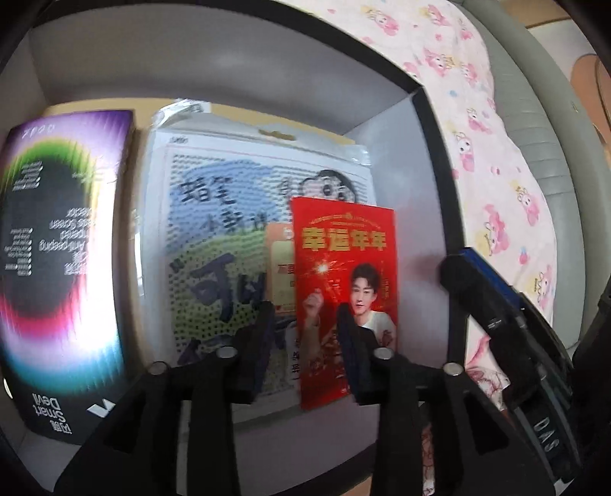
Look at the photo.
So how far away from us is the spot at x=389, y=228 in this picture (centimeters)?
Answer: About 17.5 centimeters from the camera.
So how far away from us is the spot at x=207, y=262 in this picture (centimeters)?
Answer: About 10.8 centimeters from the camera.
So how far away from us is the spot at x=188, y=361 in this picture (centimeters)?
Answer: About 9.7 centimeters from the camera.
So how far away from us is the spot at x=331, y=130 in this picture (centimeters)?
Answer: About 20.1 centimeters from the camera.
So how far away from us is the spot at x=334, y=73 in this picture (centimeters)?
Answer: About 12.6 centimeters from the camera.
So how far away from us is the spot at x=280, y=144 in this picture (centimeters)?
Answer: About 13.9 centimeters from the camera.
